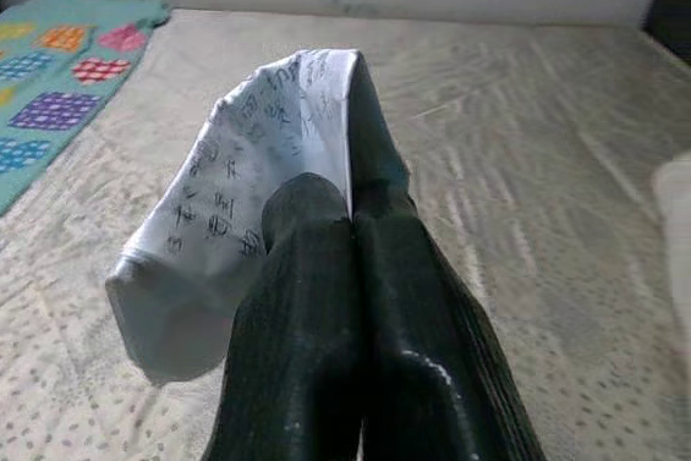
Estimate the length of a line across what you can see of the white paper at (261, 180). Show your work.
True size: about 6.9 cm
Edges: (125, 344), (354, 69)
Size in pixels = sqrt((354 - 125)^2 + (344 - 69)^2) = 358 px
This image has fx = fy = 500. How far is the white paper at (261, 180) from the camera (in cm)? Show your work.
Depth = focal length * true size / size in pixels = 500 * 6.9 / 358 = 9.6 cm
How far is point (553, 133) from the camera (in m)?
0.880
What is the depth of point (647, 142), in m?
0.862
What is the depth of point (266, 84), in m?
0.118
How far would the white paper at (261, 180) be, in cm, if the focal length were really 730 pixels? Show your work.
Depth = focal length * true size / size in pixels = 730 * 6.9 / 358 = 14.1 cm
